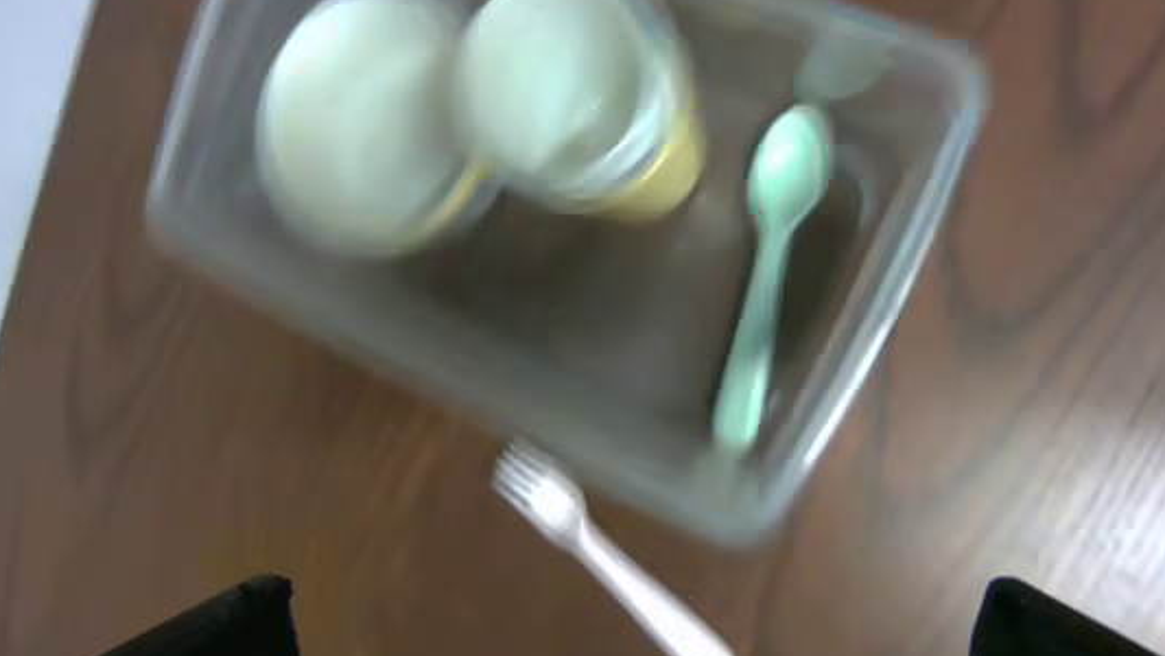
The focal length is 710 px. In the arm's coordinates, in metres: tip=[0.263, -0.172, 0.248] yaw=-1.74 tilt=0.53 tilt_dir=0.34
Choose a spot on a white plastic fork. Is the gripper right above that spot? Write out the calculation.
White plastic fork: pixel (534, 484)
Spot straight below the gripper: (767, 435)
Gap right in the picture ≈ -0.120 m
Gap up in the picture ≈ -0.030 m
Picture right, in the arm's axes = (cos(yaw), sin(yaw)) = (cos(-1.74), sin(-1.74)) = (-0.168, -0.986)
Picture up, in the arm's axes = (-sin(yaw), cos(yaw)) = (0.986, -0.168)
Move = gap right · picture right + gap up · picture up = -0.120 · (-0.168, -0.986) + (-0.030) · (0.986, -0.168) = (-0.009, 0.123) m
Goal = tip + move = (0.263, -0.172) + (-0.009, 0.123) = (0.254, -0.049) m
Length of the move = √((-0.009)² + 0.123²) = 0.123 m
Lined up (within 0.02 m)? 0.123 ≥ 0.02, so no
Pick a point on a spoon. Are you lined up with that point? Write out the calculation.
Spoon: pixel (790, 169)
Spot straight below the gripper: (767, 435)
Gap right in the picture ≈ 0.011 m
Gap up in the picture ≈ 0.124 m
Picture right, in the arm's axes = (cos(yaw), sin(yaw)) = (cos(-1.74), sin(-1.74)) = (-0.168, -0.986)
Picture up, in the arm's axes = (-sin(yaw), cos(yaw)) = (0.986, -0.168)
Move = gap right · picture right + gap up · picture up = 0.011 · (-0.168, -0.986) + 0.124 · (0.986, -0.168) = (0.120, -0.032) m
Goal = tip + move = (0.263, -0.172) + (0.120, -0.032) = (0.383, -0.204) m
Length of the move = √(0.120² + (-0.032)²) = 0.124 m
Lined up (within 0.02 m)? 0.124 ≥ 0.02, so no
